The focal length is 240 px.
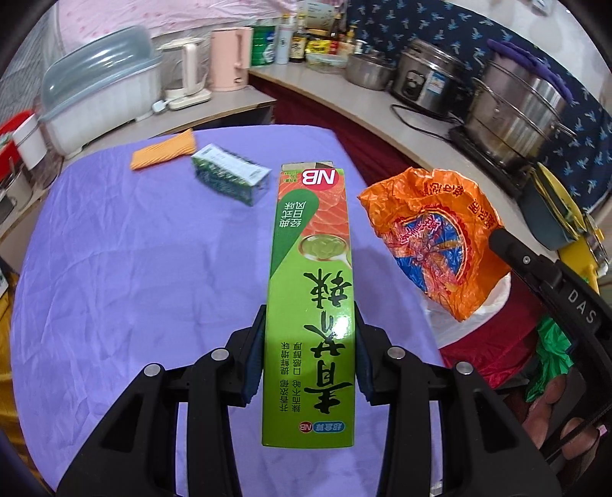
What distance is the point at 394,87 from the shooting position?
2.134ft

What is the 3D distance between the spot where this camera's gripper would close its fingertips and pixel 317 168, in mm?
82

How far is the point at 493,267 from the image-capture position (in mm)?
133

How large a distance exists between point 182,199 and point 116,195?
0.446 feet

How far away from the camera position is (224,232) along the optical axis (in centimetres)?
29.7

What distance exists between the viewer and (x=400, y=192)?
16.7 cm

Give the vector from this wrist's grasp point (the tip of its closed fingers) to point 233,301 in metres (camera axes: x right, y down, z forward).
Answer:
(-0.081, 0.024, 0.118)

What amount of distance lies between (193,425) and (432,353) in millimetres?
299

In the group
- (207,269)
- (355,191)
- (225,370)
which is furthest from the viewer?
(355,191)

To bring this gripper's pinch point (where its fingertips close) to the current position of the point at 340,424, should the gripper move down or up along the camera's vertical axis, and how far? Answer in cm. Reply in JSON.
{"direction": "down", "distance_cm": 3.8}

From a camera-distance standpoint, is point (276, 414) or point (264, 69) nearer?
point (276, 414)

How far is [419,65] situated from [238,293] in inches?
32.72

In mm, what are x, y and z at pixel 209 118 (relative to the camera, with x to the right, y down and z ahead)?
(-268, -356, 535)

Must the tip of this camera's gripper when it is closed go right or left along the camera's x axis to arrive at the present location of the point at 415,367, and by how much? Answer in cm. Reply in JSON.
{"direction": "right", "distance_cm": 3.6}

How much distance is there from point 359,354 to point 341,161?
407 mm

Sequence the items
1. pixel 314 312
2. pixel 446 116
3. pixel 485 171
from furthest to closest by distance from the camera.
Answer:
pixel 446 116
pixel 485 171
pixel 314 312

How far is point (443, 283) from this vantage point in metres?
0.16

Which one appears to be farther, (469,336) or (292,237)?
(469,336)

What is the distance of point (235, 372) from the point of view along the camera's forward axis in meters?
0.07

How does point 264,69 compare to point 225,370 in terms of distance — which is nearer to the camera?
point 225,370

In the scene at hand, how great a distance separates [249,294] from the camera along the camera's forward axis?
0.843ft

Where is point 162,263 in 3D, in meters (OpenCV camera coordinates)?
(-0.180, 0.019, 0.253)

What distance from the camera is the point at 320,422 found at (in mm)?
77

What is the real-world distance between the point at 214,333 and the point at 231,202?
190mm

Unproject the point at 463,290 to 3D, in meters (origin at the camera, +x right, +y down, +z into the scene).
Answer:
(0.116, 0.031, 0.145)

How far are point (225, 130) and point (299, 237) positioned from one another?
0.44 metres

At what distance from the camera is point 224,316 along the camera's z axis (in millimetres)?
236
